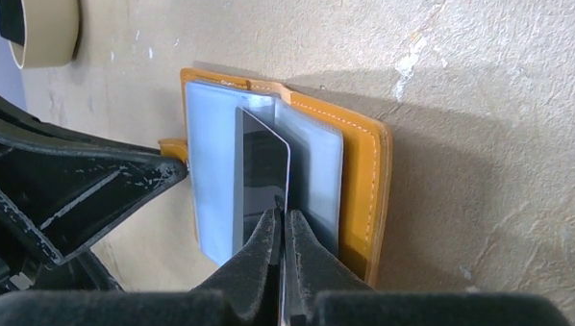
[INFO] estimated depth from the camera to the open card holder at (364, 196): 129 mm
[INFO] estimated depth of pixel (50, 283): 471 mm
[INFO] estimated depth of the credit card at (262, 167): 168 mm
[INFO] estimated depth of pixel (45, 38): 345 mm
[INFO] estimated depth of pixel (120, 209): 227 mm
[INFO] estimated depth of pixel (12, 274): 193 mm
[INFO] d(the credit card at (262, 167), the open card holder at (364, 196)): 53 mm
